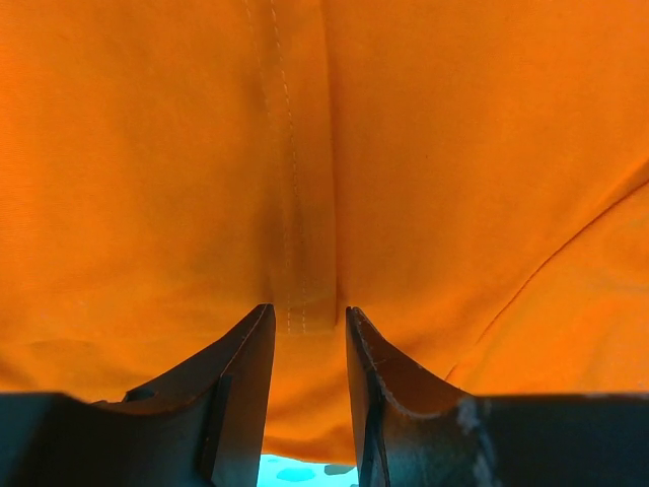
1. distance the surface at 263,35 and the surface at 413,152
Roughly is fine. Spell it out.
Fifty-five millimetres
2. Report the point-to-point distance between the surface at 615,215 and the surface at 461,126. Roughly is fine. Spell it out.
Sixty-seven millimetres
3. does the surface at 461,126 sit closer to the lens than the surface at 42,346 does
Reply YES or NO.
YES
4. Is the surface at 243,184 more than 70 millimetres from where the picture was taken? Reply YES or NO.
YES
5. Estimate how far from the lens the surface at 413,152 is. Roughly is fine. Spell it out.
One hundred twenty-four millimetres
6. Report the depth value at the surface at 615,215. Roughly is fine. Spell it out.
One hundred thirty-six millimetres
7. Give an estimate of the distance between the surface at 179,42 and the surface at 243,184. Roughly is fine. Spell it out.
Forty-three millimetres
